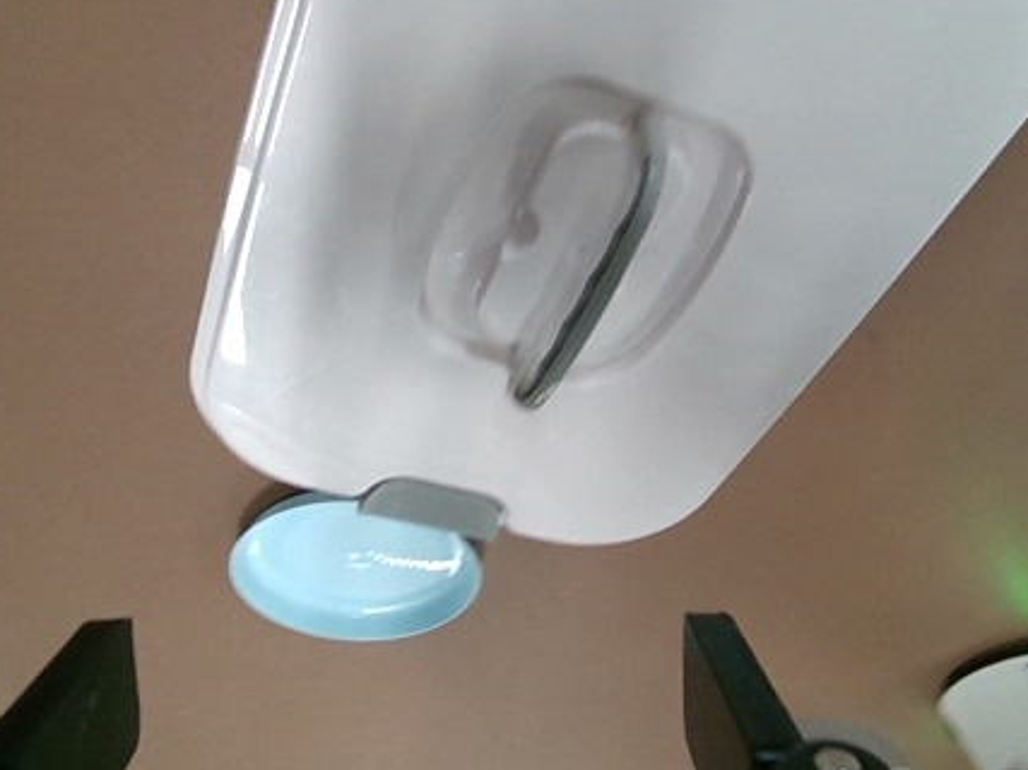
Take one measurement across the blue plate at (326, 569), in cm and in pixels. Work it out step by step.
True span ≈ 18.1 cm
Opposite edges: (241, 538), (463, 610)
Span in pixels = √((463 − 241)² + (610 − 538)²) = 233 px
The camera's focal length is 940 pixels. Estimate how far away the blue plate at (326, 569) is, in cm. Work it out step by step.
Depth = focal length × true span / span in pixels = 940 × 18.1 / 233 = 73.0 cm
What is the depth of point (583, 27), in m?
0.275
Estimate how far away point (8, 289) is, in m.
0.534
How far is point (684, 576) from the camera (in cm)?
72.0
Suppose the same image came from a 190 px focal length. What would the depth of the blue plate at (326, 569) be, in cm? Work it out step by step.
Depth = focal length × true span / span in pixels = 190 × 18.1 / 233 = 14.8 cm
